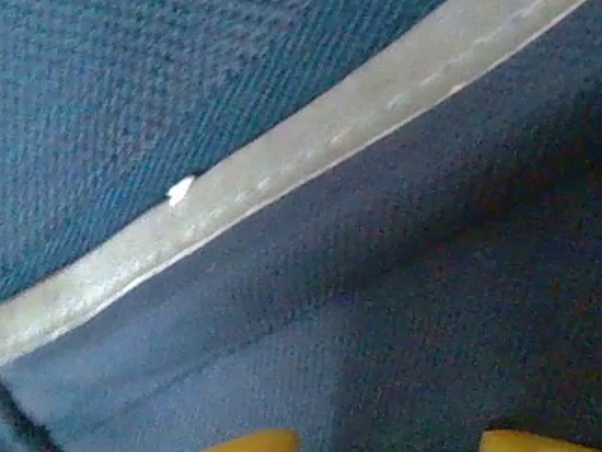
Q1. does the spot at pixel (277, 304) sit further than 2 inches away from the lens
Yes or no?
A1. yes

Q2. Please report the distance between the lens and the spot at pixel (495, 259). (in inches) Round it. Reply in plain English.
A2. The spot at pixel (495, 259) sits 3 inches from the camera.

Q3. Report the depth value at the spot at pixel (186, 356). (in inches) Round it. Reply in plain English.
A3. Looking through the camera, the spot at pixel (186, 356) is about 4 inches away.

Q4. How far is the spot at pixel (389, 335) from me, looking through this camera, in inches? Round it. Reply in plain English.
A4. The z-distance from the camera to the spot at pixel (389, 335) is 4 inches.

Q5. does the spot at pixel (580, 400) exceed 1 inch in distance from the camera
Yes or no?
A5. yes

